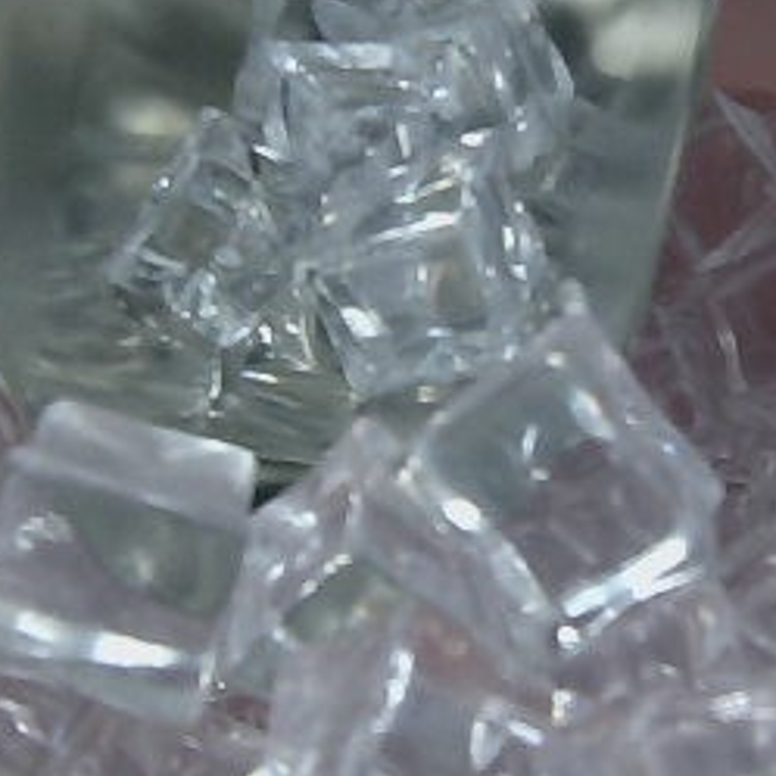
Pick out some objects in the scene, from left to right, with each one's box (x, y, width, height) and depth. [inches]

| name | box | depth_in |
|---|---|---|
| clear ice cube | [106, 109, 181, 237] | 7.6 |
| clear ice cube | [224, 418, 321, 274] | 6.3 |
| clear ice cube | [302, 150, 250, 249] | 7.3 |

